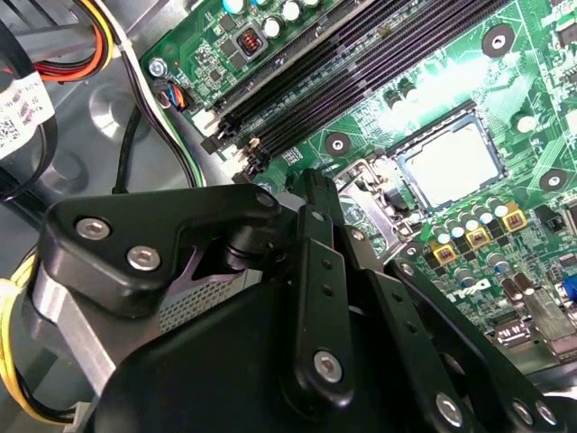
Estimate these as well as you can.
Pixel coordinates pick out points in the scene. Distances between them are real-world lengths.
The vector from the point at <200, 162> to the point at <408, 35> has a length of 11.2 centimetres.
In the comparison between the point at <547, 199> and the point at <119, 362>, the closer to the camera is the point at <119, 362>.
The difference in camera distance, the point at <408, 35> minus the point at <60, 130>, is -4.2 centimetres.
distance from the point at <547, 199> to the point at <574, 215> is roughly 1.8 centimetres
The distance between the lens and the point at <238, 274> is 11.4 centimetres.
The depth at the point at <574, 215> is 18.0 centimetres.
